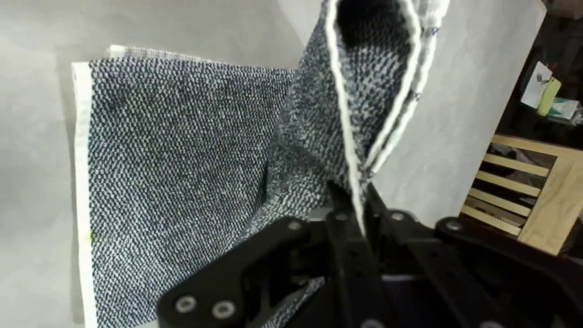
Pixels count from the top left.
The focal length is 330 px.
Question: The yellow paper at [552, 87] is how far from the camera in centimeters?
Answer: around 233.8 cm

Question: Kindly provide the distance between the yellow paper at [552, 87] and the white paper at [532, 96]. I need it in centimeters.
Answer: around 37.0 cm

